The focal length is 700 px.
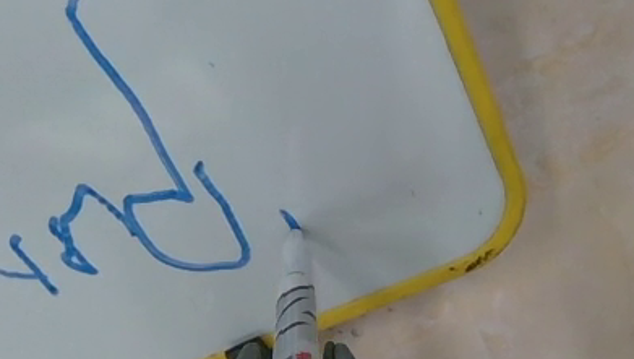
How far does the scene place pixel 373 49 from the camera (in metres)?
0.183

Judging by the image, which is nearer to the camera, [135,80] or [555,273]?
[135,80]

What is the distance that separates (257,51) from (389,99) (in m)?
0.037

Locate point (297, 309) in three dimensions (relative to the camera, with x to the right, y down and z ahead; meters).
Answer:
(-0.005, 0.030, 0.159)

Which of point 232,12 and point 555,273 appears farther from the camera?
point 555,273

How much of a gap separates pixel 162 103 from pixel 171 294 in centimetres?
6.5

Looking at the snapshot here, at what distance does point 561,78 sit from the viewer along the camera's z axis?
0.266 meters

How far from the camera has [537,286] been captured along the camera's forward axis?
0.242 m

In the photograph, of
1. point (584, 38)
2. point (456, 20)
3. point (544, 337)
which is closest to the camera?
point (456, 20)

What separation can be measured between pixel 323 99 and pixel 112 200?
0.069 metres

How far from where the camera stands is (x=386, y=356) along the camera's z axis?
9.82 inches

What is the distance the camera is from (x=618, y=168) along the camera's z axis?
0.813 feet

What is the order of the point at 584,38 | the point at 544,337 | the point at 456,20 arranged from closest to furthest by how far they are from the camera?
the point at 456,20 < the point at 544,337 < the point at 584,38

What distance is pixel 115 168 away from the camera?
201 mm

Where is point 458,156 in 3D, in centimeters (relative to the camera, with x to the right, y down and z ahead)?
(3.9, -0.6, 19.7)

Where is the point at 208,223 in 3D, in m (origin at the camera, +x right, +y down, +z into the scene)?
(-0.032, 0.013, 0.209)

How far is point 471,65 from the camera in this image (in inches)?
7.27

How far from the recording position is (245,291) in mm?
222

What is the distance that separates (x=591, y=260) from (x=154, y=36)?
160 millimetres

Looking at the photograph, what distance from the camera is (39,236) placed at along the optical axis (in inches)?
8.33

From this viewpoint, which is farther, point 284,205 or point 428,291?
point 428,291

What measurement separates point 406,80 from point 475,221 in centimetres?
4.9

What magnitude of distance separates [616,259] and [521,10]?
0.104m
